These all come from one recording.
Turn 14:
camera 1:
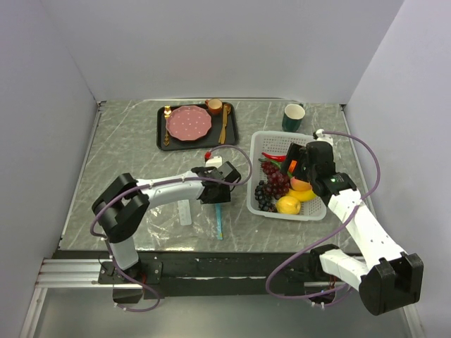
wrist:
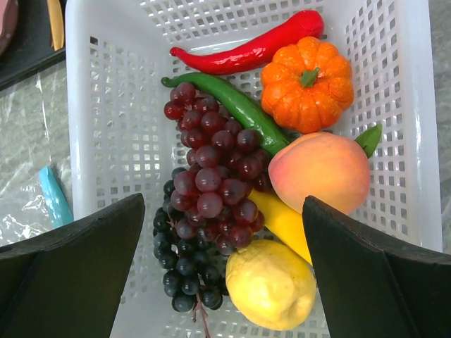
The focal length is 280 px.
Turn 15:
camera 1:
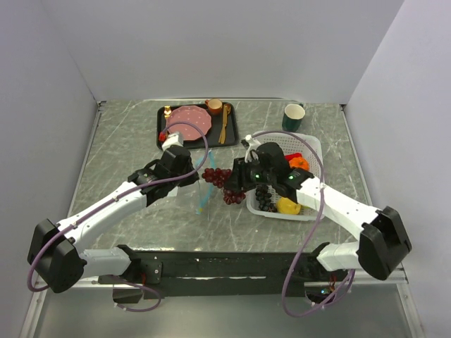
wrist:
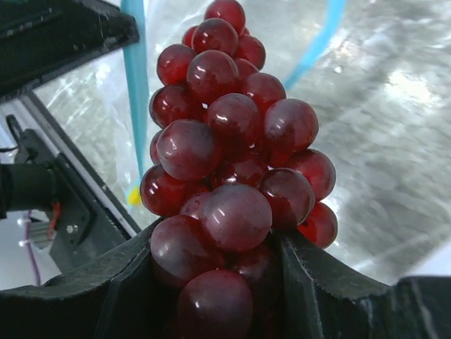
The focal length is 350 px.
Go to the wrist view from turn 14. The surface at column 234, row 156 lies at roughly 246mm from the camera.
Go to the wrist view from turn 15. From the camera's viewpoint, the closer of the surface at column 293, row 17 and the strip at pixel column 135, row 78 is the strip at pixel column 135, row 78.
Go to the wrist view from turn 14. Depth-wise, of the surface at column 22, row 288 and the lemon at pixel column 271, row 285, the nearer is the surface at column 22, row 288.
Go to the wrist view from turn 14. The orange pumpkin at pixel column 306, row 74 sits 218mm from the camera.
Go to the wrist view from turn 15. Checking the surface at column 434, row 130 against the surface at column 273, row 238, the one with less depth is the surface at column 273, row 238.
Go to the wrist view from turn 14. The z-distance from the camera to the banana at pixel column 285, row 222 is 245mm.
